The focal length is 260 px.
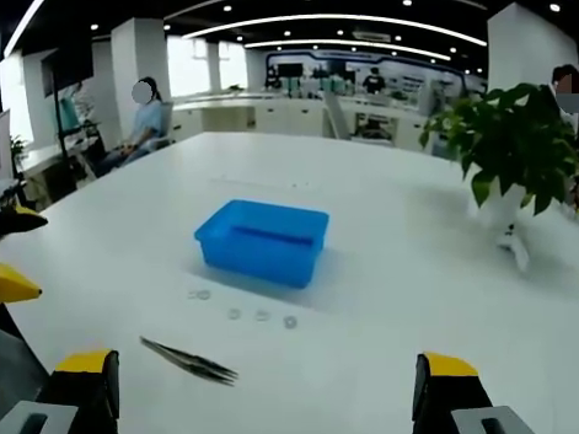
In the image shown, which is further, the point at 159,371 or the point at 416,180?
the point at 416,180

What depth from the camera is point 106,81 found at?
321.6cm

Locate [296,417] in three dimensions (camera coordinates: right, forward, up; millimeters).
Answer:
(11, 183, -179)

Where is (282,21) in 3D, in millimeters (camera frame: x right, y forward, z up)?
(-44, 4270, 4052)

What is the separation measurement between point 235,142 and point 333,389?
0.989 meters

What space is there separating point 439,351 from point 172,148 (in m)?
1.110

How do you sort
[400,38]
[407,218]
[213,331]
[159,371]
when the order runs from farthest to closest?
[400,38], [407,218], [213,331], [159,371]

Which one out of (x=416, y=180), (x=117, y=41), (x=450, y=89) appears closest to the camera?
(x=416, y=180)

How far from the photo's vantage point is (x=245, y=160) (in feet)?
2.624

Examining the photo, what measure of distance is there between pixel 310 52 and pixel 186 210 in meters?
5.822

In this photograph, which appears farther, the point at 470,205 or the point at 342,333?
the point at 470,205

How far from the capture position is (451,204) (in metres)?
0.569

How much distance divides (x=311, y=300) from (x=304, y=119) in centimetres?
257.5

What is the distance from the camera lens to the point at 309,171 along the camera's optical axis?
71.4 cm

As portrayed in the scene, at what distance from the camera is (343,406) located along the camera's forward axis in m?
0.192

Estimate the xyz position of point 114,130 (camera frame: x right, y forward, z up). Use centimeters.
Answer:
(-301.4, 363.7, 156.6)

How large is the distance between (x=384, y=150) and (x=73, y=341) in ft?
3.529

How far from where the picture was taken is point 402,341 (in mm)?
255

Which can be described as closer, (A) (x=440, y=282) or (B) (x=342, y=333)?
(B) (x=342, y=333)

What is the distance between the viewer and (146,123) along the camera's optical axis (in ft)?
7.080

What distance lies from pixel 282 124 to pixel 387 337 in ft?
8.911

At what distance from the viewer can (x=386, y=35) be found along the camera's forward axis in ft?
12.959

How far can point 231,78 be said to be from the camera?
5.296 metres
